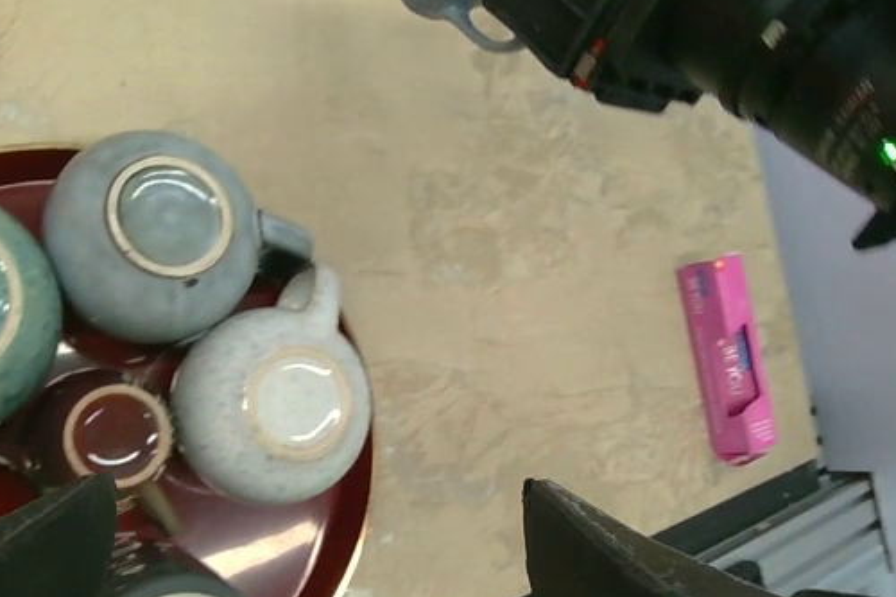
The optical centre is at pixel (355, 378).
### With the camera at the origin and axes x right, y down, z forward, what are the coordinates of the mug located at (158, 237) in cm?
[-8.3, -5.9, 29.3]

